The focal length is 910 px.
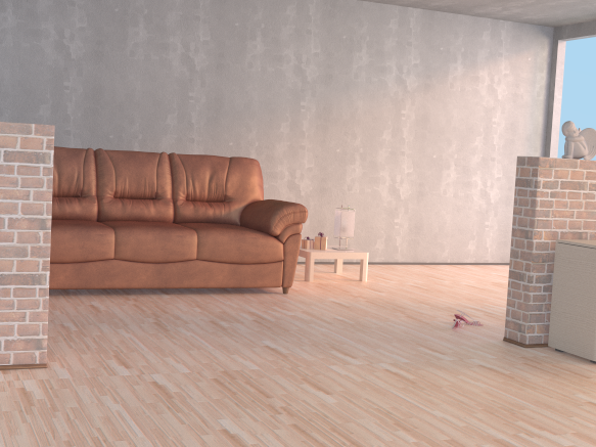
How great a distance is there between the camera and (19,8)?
287 inches

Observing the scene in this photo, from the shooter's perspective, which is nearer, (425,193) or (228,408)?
(228,408)

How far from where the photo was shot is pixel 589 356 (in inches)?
184

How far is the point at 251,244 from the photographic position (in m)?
6.33

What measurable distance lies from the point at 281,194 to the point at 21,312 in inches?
178

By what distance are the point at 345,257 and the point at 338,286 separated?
0.38 metres

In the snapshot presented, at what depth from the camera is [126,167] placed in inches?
264

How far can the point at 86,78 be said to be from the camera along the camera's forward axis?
7533 mm

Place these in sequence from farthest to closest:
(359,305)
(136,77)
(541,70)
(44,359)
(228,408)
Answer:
(541,70) → (136,77) → (359,305) → (44,359) → (228,408)

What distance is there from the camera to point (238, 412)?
136 inches

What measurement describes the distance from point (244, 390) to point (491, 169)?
19.4 feet

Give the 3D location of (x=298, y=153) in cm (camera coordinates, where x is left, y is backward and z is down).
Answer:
(0, -832, -64)

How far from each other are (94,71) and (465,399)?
16.0 ft

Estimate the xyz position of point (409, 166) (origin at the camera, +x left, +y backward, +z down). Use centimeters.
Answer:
(-108, -877, -56)

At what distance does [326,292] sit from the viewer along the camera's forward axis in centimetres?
672

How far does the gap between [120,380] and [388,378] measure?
1.19 m

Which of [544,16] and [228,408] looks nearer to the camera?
[228,408]

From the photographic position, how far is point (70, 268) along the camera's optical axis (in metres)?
5.89

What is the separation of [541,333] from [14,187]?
9.54 feet

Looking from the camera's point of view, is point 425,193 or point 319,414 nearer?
point 319,414

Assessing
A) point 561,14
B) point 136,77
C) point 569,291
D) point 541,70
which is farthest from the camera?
point 541,70

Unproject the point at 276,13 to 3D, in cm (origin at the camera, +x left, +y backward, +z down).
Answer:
(19, -812, -187)

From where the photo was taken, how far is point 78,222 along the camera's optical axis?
6.21m
